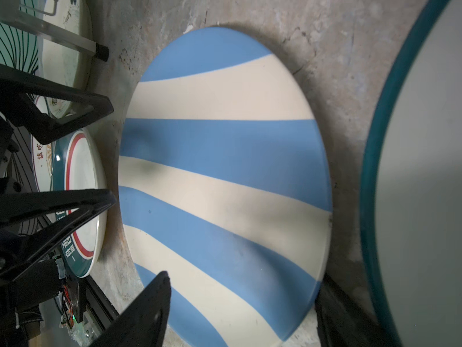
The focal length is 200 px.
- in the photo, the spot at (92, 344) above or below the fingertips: below
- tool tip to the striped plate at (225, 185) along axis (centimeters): 4.7
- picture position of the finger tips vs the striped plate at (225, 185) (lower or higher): lower
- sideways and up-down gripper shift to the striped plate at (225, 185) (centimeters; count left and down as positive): (0.8, -2.3)
